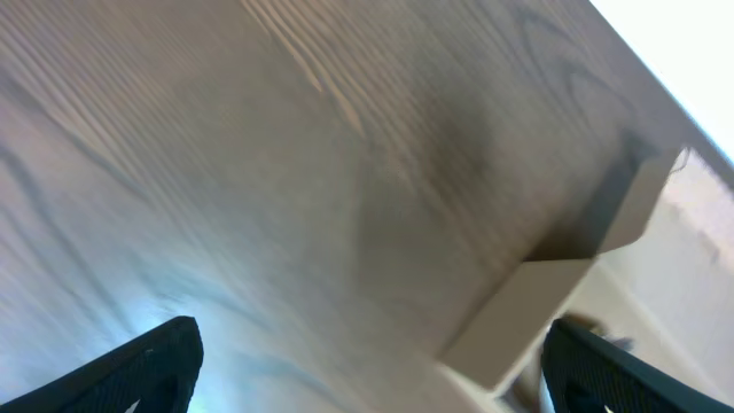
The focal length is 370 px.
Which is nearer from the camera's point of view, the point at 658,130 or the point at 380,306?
the point at 380,306

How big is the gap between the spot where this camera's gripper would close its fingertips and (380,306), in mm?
253

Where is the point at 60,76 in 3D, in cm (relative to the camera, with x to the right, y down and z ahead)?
(-26.1, -11.0, 31.0)

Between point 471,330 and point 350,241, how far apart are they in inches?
5.52

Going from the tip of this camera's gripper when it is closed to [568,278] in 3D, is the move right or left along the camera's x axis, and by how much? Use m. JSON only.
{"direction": "right", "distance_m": 0.158}

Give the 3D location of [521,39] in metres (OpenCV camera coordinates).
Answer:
(0.174, -0.193, 0.426)

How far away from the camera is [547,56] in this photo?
16.97 inches

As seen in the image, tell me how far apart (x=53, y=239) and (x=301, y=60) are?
0.258 metres

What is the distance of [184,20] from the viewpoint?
0.341m

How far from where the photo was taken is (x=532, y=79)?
421mm

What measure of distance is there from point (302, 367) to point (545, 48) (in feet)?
1.416

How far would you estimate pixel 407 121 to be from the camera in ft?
1.237

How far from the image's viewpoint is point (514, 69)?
0.417m

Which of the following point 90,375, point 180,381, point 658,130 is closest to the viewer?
point 90,375

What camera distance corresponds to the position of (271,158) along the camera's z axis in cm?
34.0

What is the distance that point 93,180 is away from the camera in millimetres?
304

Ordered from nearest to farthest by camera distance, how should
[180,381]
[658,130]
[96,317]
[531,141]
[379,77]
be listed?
1. [180,381]
2. [96,317]
3. [379,77]
4. [531,141]
5. [658,130]

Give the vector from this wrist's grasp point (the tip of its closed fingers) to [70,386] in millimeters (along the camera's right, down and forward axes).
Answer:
(-48, -4, -35)

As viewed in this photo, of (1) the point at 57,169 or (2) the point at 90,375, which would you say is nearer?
(2) the point at 90,375

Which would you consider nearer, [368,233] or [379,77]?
[368,233]

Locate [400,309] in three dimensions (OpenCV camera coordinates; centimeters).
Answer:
(2.8, 9.5, 34.6)

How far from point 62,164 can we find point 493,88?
41.2 centimetres

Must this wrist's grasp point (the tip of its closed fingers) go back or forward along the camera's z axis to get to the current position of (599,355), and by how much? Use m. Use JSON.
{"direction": "back", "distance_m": 0.021}

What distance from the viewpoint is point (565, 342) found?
0.280ft

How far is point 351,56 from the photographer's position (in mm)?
374

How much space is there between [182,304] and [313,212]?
132mm

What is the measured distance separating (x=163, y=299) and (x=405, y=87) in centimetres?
29.6
